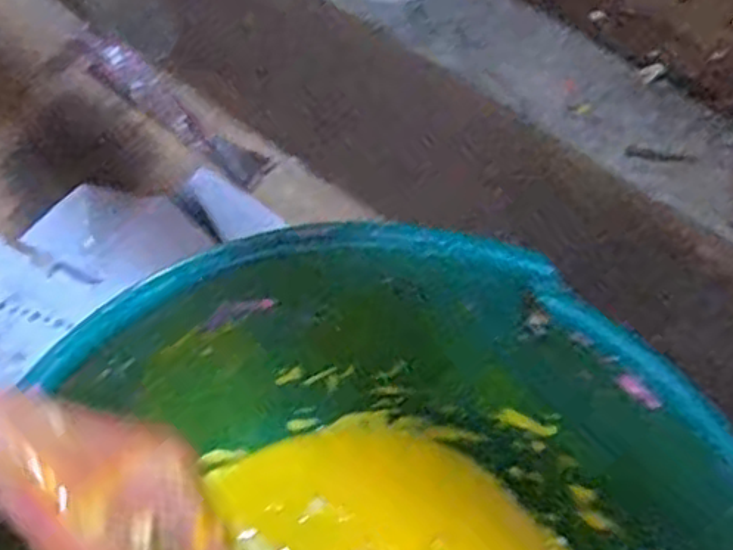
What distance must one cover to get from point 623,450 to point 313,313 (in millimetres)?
206

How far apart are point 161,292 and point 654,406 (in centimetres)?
27.6

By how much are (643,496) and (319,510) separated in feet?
0.677

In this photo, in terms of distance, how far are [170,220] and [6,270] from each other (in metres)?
0.133

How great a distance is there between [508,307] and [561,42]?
25.2cm

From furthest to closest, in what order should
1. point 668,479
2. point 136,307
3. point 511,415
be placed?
point 511,415 → point 668,479 → point 136,307

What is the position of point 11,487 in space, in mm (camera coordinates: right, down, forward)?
(-126, 75, 298)

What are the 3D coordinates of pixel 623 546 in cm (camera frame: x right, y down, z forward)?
(15.9, 16.9, 55.5)

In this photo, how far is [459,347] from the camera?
56.3 cm

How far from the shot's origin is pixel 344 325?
566 mm

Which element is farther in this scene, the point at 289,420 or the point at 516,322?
the point at 289,420

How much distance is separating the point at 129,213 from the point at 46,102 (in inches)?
5.59

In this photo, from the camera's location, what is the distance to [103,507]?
1.021 ft

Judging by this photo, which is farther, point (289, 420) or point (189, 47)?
point (189, 47)

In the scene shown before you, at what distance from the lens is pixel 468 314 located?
1.761ft

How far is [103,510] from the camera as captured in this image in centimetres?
31.1

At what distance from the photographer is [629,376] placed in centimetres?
48.7

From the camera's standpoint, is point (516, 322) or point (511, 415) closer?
point (516, 322)

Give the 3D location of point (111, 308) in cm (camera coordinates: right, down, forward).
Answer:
(-13.9, 1.8, 46.2)

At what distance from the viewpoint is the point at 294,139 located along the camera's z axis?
2.344 ft

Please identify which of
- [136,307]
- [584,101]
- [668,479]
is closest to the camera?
[136,307]

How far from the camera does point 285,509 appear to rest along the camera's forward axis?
0.584 metres

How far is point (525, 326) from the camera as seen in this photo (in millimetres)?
523
